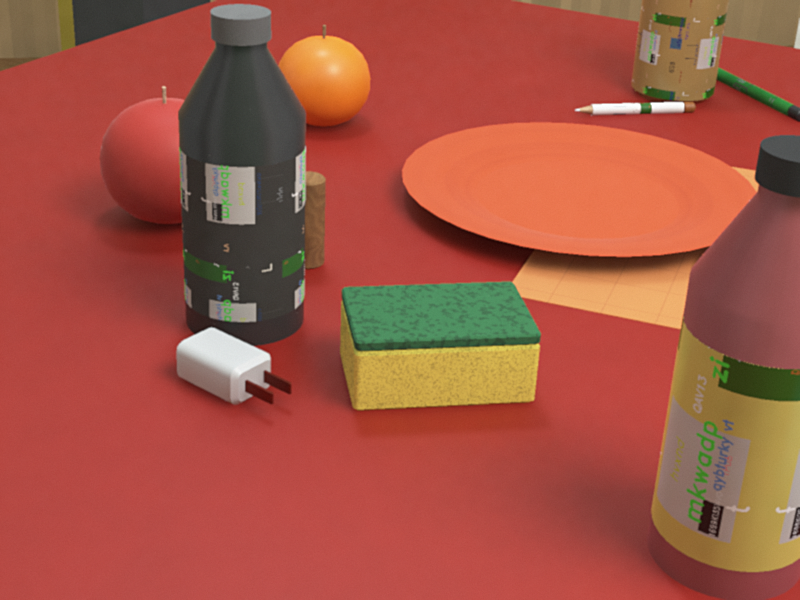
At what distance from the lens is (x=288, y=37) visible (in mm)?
1223

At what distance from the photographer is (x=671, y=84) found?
3.520ft

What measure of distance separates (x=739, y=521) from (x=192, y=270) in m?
0.317

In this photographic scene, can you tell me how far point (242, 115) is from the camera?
628 mm

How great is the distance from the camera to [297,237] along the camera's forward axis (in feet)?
2.211

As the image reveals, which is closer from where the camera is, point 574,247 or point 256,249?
point 256,249

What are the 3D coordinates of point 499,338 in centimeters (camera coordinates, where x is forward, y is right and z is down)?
(62.1, 4.8, 1.9)

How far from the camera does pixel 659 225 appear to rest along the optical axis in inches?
33.13

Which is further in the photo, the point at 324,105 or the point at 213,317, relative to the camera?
the point at 324,105

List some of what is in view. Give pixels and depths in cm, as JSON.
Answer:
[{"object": "bottle", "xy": [243, 186], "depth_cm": 64.1}, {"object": "plate", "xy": [577, 188], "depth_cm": 89.4}]

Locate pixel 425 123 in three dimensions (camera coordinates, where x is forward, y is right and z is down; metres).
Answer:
(1.017, 0.020, -0.141)

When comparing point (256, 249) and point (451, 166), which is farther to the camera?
point (451, 166)

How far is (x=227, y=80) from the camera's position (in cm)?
63.0

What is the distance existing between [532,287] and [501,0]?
0.707 meters

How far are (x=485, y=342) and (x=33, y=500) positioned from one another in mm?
222

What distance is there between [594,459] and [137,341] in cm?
25.2

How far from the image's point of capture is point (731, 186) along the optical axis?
0.883m

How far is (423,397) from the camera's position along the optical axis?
63.0cm
